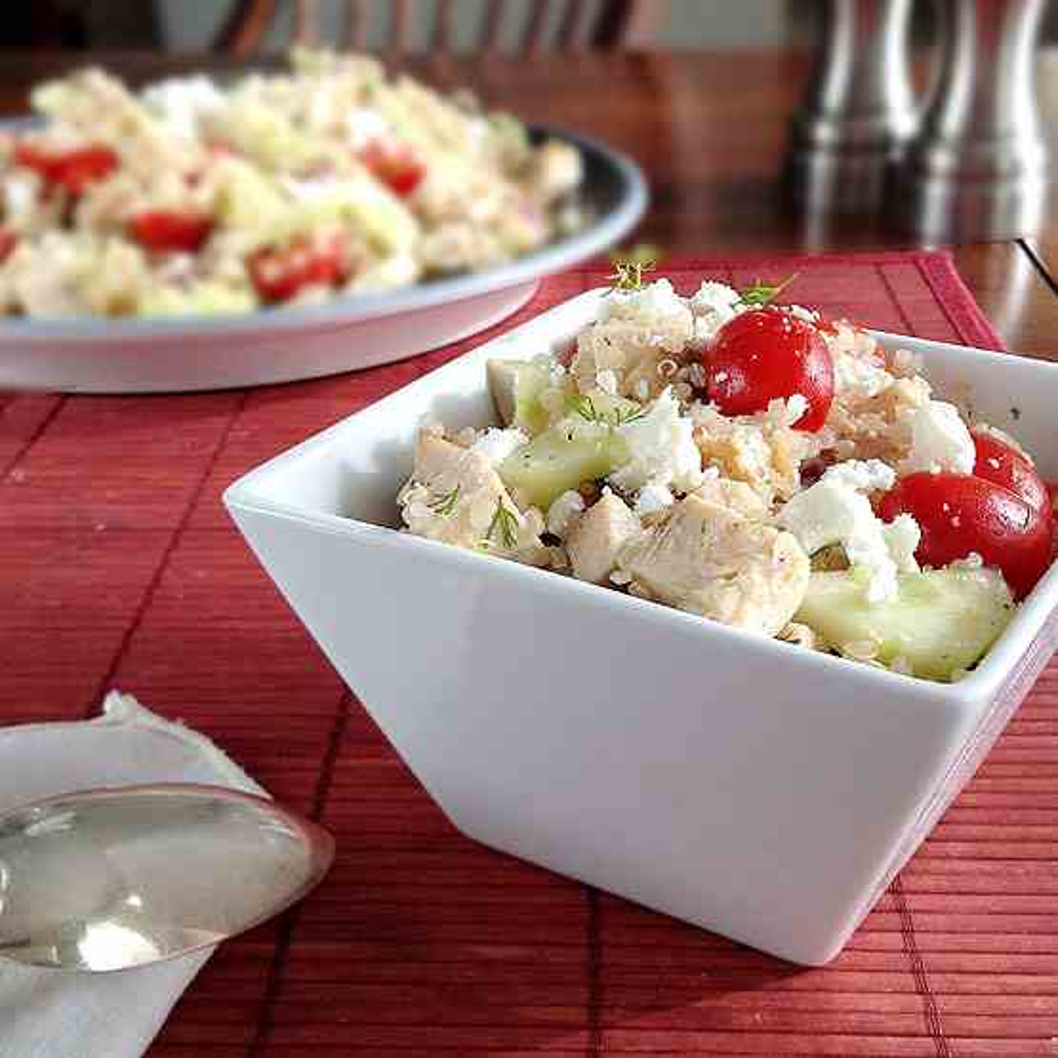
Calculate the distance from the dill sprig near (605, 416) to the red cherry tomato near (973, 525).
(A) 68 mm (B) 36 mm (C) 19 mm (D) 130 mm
A
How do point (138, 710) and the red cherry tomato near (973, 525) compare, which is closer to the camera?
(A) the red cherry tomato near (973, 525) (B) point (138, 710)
A
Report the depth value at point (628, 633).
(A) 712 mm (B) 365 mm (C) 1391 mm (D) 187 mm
B
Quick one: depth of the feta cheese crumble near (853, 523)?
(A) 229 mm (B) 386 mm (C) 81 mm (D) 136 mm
B
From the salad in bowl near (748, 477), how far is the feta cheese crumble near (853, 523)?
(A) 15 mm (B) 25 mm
B
